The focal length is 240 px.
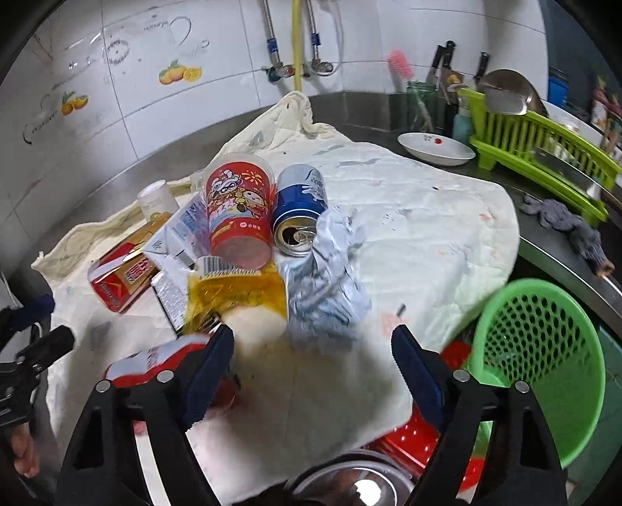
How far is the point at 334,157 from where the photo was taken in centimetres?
45.6

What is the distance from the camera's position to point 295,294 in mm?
158

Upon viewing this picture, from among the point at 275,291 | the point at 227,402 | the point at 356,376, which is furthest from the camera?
the point at 275,291

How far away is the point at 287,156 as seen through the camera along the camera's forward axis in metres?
0.495

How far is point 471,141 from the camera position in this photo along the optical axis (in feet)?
1.283

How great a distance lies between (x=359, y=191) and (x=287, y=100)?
351mm

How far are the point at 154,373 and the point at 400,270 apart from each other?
0.234 m

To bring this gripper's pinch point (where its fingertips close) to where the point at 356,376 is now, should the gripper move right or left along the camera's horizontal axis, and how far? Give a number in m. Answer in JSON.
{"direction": "right", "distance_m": 0.035}

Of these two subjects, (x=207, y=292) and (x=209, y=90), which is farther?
(x=209, y=90)

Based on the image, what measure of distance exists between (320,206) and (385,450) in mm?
465

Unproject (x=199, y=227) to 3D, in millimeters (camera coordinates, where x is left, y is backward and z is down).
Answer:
(107, -213, -37)

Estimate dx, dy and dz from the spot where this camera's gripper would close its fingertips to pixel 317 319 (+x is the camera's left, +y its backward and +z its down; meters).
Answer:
(-0.004, -0.041, 0.003)

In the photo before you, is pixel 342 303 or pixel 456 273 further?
pixel 456 273

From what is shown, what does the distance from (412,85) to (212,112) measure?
0.556 meters

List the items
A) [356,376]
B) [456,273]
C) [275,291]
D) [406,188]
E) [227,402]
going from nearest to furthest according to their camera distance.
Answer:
[227,402]
[356,376]
[275,291]
[456,273]
[406,188]

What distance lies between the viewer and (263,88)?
486 millimetres

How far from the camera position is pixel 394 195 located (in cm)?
33.0

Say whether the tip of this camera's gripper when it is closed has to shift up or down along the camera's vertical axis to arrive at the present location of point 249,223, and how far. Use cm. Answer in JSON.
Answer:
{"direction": "up", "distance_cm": 7.3}

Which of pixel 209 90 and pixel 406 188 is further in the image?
pixel 209 90

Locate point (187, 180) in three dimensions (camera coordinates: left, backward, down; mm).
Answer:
(247, -415, -170)

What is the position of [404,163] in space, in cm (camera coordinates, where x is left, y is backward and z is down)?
(-18.1, -40.8, -19.5)

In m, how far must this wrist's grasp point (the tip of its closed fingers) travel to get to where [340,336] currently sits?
0.053

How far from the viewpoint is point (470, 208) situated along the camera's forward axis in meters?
0.287

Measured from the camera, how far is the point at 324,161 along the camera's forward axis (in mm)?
447

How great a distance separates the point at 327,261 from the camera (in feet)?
0.456

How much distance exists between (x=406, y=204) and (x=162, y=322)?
1.131 ft

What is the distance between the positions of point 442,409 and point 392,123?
2.428 feet
